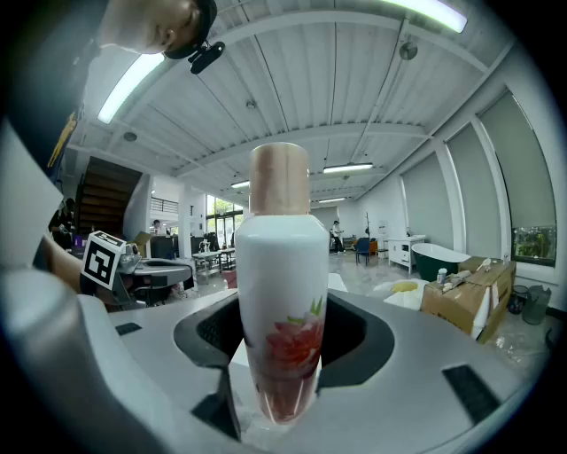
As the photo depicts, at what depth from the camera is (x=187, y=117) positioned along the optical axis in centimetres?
134.9

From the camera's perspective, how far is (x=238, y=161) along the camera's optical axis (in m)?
2.76

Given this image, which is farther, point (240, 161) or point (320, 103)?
point (240, 161)

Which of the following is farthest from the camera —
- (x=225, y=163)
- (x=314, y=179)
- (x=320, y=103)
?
(x=314, y=179)

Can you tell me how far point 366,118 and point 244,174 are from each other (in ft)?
9.88

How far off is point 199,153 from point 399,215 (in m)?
5.23

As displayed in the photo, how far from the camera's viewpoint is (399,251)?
2.70m

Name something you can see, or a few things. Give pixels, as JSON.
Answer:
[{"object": "bottle", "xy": [282, 293]}]

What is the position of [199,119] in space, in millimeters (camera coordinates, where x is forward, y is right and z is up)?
(1450, -1239, 1532)

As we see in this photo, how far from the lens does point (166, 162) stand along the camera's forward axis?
84.69 inches

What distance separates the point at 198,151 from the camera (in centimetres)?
213.2

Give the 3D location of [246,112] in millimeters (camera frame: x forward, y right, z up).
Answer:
(1529, -537, 1591)

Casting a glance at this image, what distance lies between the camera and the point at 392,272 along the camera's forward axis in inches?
100.85

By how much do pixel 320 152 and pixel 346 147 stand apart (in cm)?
58.9

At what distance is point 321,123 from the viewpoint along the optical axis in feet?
6.10

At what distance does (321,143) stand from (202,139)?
2221mm

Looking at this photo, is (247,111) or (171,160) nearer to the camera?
(247,111)

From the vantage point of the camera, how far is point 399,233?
320.4 cm
